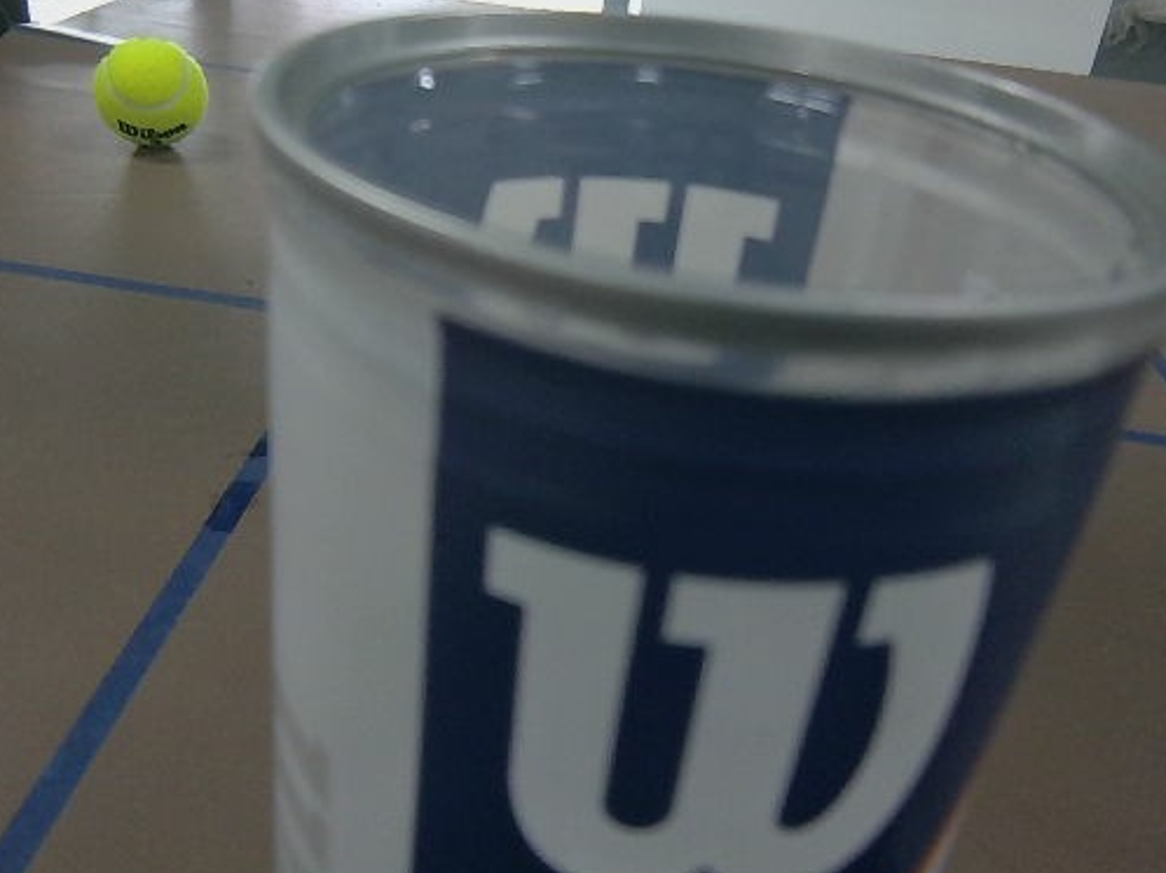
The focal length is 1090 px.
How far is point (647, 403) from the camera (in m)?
0.096
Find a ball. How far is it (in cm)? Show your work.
Pixel: (146, 80)
Endpoints: (94, 92), (207, 92)
Span in pixels = 207 - 94 = 113 px
Real span: about 6.7 cm
Depth = focal length * real span / span in pixels = 1090 * 6.7 / 113 = 64.6 cm
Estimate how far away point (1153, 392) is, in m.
0.526
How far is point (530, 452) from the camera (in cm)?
9.9
